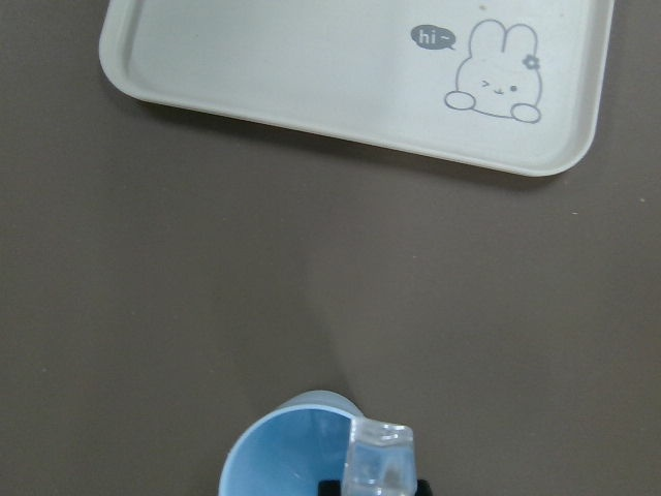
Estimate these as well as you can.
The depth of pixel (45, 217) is 30.1 cm.
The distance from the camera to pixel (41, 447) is 28.6 cm.
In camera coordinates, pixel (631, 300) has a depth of 28.6 cm.
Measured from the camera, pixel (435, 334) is 28.7 cm away.
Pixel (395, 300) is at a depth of 29.0 cm.
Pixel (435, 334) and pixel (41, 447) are 24.7 cm apart.
